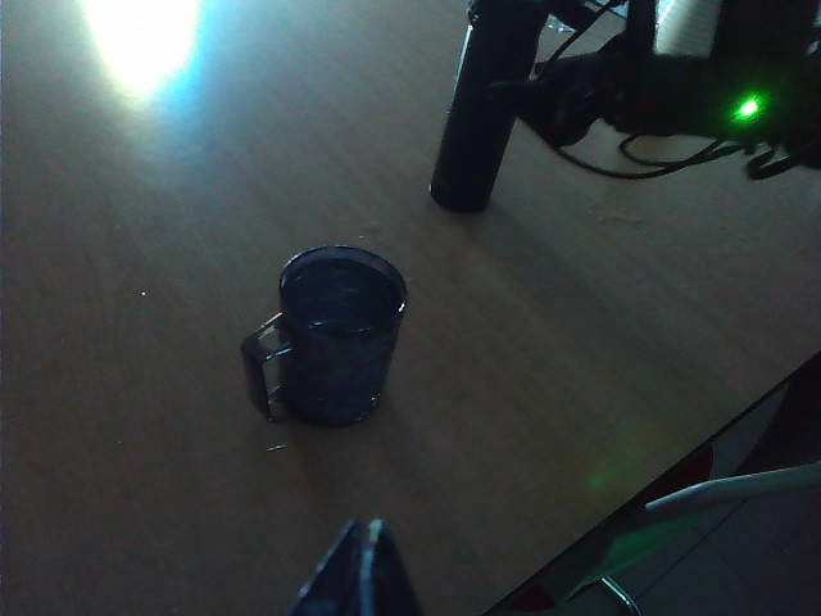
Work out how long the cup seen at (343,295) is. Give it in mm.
119 mm
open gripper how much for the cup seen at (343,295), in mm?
79 mm
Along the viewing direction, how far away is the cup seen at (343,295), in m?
0.379 m
